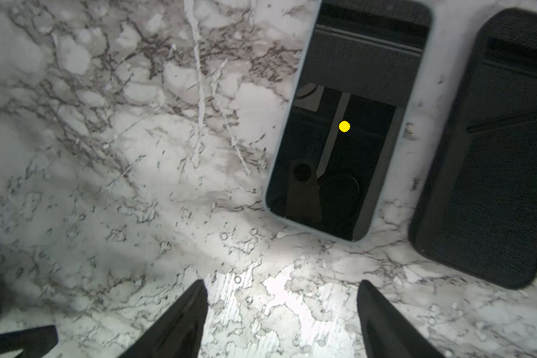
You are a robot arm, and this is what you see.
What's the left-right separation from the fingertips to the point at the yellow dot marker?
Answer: Right 4.1 cm
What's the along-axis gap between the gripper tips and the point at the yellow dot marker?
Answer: Around 6.9 cm
